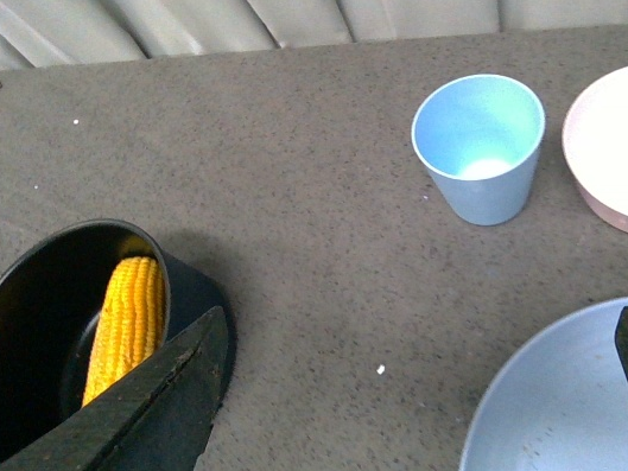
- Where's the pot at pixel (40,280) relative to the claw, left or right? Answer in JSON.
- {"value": "left"}
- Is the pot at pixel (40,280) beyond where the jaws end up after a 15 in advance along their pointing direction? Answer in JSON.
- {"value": false}
